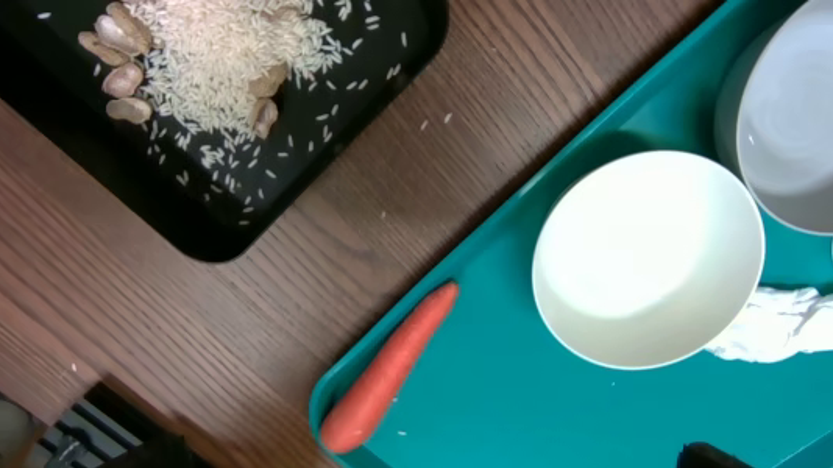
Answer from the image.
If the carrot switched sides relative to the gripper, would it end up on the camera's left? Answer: No
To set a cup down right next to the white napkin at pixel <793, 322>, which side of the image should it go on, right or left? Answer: Right
